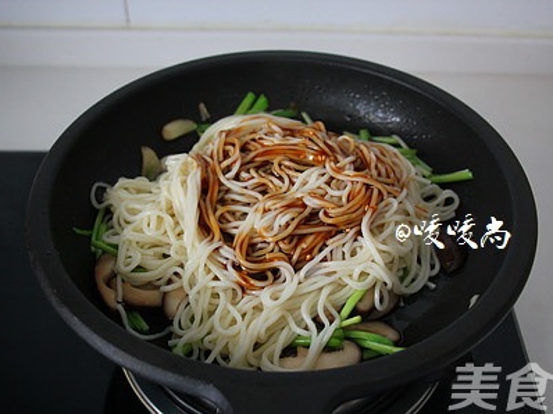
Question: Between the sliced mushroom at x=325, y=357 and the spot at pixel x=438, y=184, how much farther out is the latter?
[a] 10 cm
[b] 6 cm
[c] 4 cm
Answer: [a]

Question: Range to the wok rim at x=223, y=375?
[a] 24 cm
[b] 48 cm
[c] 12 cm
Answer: [b]

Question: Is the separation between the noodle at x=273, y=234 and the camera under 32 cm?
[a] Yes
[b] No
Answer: [b]

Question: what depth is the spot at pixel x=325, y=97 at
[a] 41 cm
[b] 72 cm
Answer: [b]

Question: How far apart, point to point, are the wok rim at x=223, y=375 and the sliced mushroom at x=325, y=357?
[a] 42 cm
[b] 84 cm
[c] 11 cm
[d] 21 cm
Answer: [c]

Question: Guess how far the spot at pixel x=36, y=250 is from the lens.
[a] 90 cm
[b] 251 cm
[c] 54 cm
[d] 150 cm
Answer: [c]

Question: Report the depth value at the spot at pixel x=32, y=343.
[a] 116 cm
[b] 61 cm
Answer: [b]

